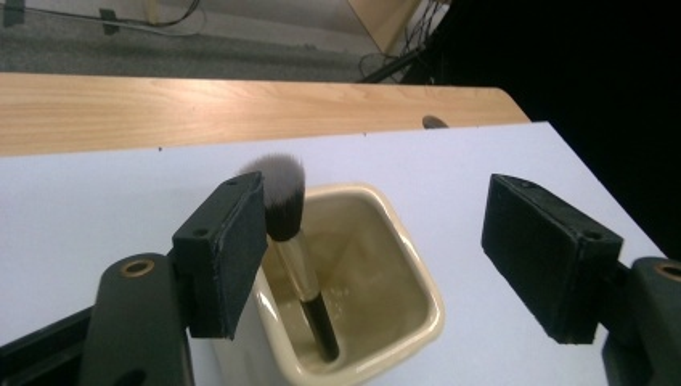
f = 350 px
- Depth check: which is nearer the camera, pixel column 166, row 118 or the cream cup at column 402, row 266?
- The cream cup at column 402, row 266 sits closer.
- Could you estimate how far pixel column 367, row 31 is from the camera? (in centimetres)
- Depth: 197.0 cm.
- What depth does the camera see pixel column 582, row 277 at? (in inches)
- The camera is 2.8 in from pixel column 582, row 277.
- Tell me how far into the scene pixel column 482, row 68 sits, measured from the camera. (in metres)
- Roughly 1.393 m.
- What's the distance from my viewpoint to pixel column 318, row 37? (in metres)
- The depth is 1.728 m.
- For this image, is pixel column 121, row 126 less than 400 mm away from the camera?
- yes
